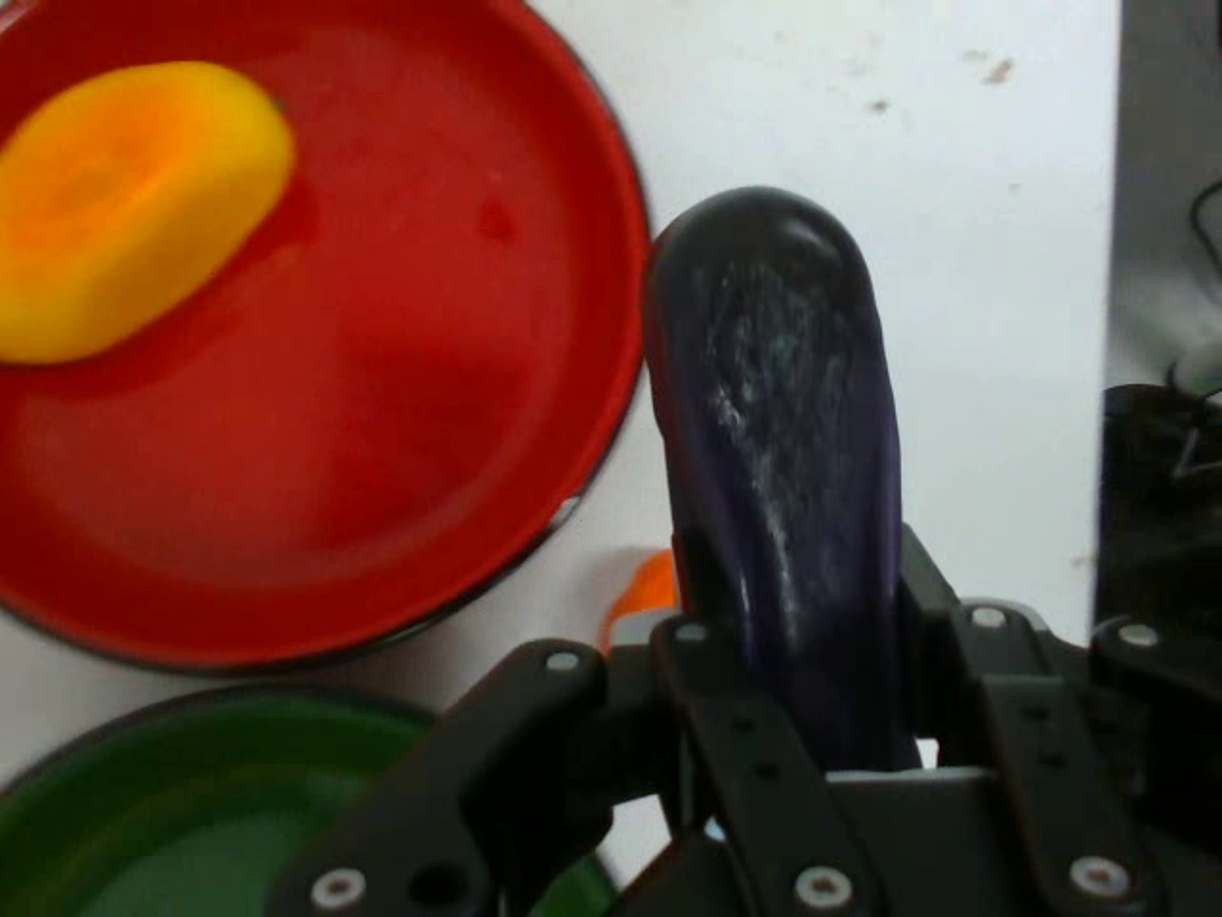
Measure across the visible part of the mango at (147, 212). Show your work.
Real size ≈ 7.8 cm
Opposite edges: (147, 65), (147, 323)
Apparent size = 323 − 65 = 258 px
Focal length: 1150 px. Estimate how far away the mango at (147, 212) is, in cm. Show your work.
Depth = focal length × real size / apparent size = 1150 × 7.8 / 258 = 34.8 cm
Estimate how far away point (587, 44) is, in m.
0.409
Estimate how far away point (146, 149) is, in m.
0.345
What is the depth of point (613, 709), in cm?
14.5
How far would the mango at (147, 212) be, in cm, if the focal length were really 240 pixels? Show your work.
Depth = focal length × real size / apparent size = 240 × 7.8 / 258 = 7.3 cm
